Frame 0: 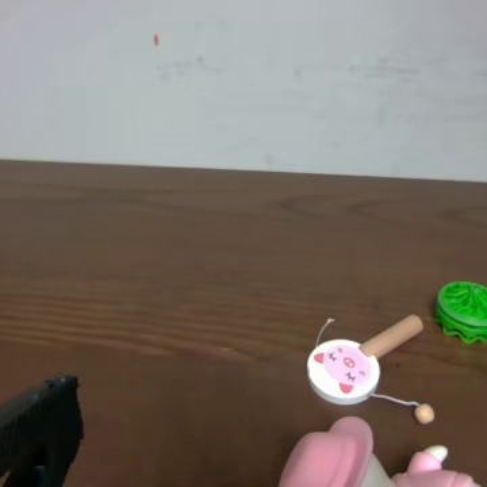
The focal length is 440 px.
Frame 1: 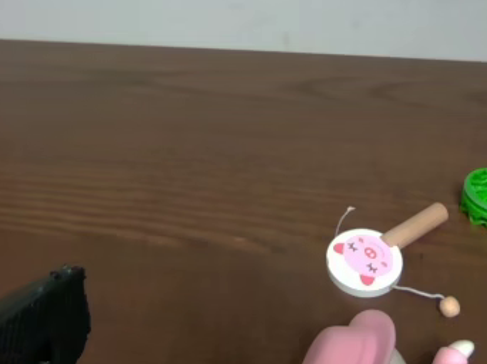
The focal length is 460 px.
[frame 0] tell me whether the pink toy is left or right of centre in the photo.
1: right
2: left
1

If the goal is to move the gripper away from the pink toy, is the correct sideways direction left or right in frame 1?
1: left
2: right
1

